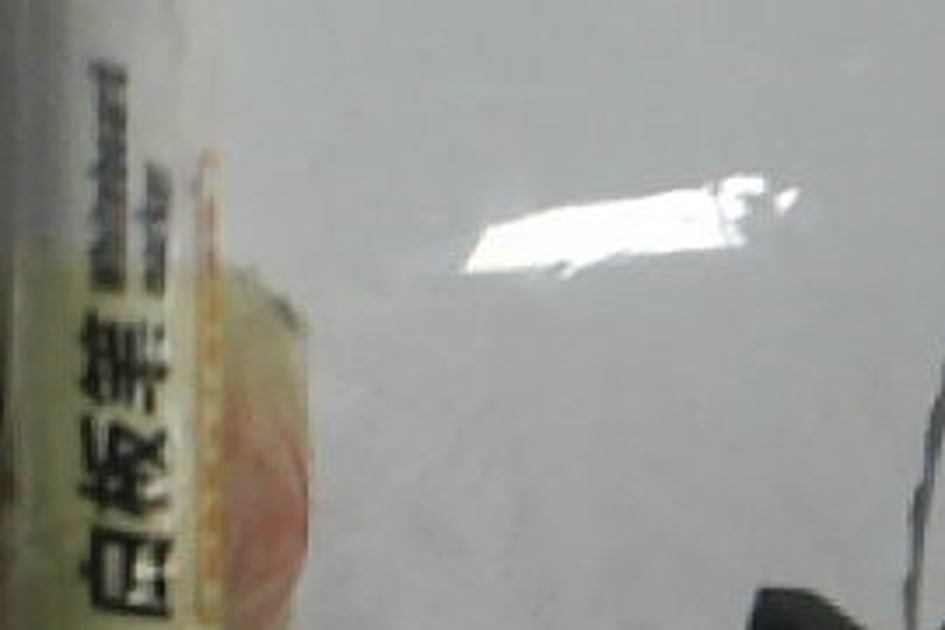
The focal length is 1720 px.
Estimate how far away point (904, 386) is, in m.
0.16
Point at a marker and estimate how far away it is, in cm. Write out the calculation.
Position in the image: (117, 313)
Endpoints: (12, 348), (218, 348)
Apparent size = 218 - 12 = 206 px
Real size ≈ 1.4 cm
Distance from the camera = focal length * real size / apparent size = 1720 * 1.4 / 206 = 11.7 cm
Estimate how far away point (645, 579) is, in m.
0.15
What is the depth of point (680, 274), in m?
0.15
